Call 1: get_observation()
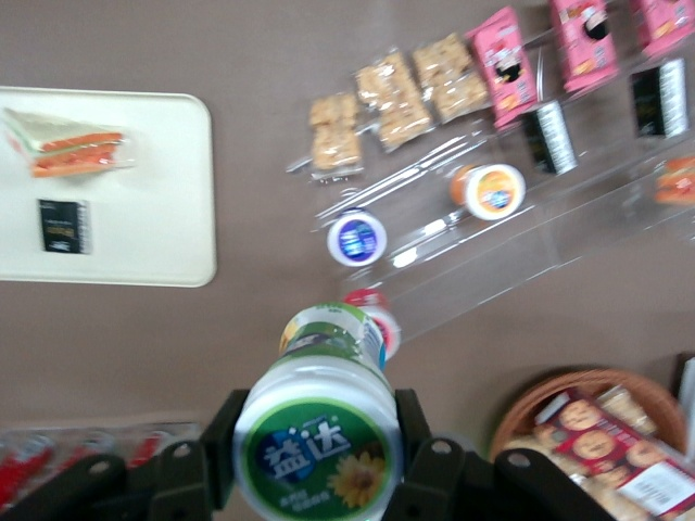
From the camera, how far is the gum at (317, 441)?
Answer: 0.12 m
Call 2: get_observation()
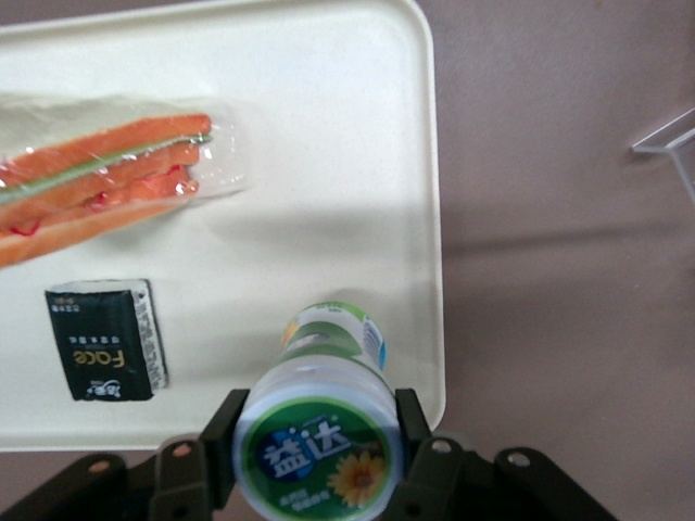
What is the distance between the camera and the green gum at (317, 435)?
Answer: 0.12 m
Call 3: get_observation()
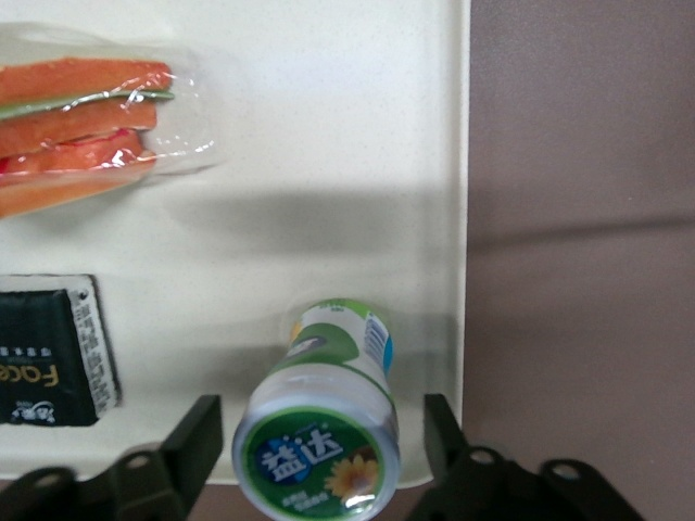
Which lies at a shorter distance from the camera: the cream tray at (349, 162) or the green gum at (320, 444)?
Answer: the green gum
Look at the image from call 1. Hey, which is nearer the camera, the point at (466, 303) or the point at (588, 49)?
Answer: the point at (588, 49)
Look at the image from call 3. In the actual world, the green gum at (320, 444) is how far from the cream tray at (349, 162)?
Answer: 0.12 m
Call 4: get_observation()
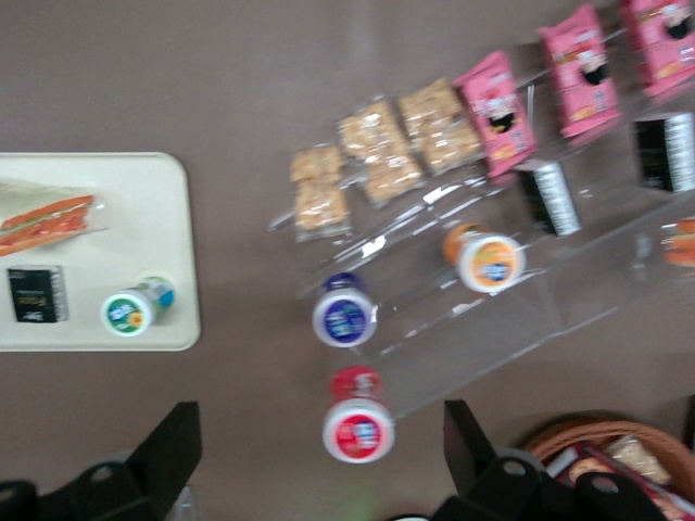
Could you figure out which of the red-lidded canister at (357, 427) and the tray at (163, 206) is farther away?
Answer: the tray
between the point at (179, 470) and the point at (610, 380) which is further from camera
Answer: the point at (610, 380)
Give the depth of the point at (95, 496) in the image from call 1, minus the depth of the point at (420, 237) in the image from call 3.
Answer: -0.10 m
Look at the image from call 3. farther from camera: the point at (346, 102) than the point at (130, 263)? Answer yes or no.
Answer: no
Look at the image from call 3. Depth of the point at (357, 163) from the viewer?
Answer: 0.18 m
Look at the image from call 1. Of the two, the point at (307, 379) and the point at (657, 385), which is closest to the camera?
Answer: the point at (307, 379)
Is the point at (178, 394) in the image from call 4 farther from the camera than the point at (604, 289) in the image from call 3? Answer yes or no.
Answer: yes
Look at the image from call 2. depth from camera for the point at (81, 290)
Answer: 0.25 m
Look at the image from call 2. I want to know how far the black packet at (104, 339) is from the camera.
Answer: 0.25 m
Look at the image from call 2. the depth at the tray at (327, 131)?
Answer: 0.23 m
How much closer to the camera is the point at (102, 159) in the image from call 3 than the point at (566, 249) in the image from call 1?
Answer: 0.45 m
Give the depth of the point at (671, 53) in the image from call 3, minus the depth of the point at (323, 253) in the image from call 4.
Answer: -0.39 m
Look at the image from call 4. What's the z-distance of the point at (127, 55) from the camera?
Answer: 0.50 m
